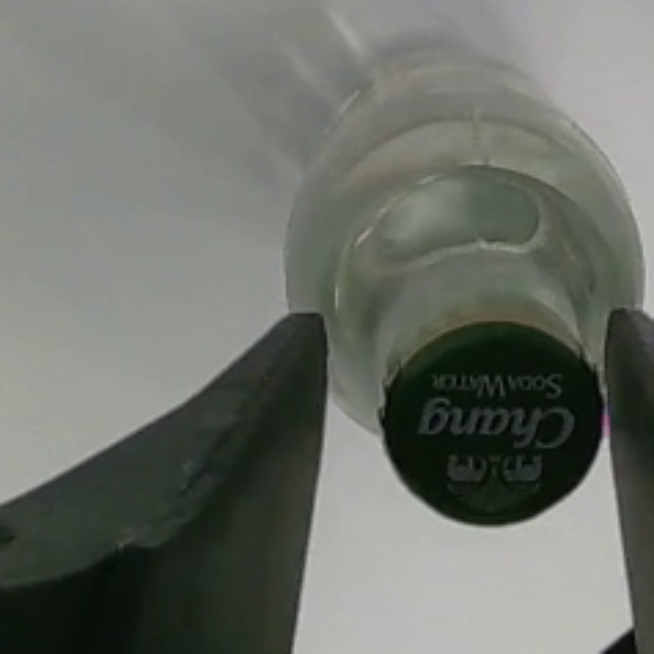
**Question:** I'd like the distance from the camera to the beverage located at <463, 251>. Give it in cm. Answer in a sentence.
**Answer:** The z-distance from the camera to the beverage located at <463, 251> is 15.3 cm.

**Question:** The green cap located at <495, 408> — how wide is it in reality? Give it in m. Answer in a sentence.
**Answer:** For the green cap located at <495, 408>, the width is 0.027 m.

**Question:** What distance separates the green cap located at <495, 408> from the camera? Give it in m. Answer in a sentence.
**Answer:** Seen from the camera, the green cap located at <495, 408> lies at a depth of 0.129 m.

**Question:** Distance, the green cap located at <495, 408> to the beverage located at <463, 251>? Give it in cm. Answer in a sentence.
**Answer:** The actual distance between the green cap located at <495, 408> and the beverage located at <463, 251> is close to 3.0 cm.

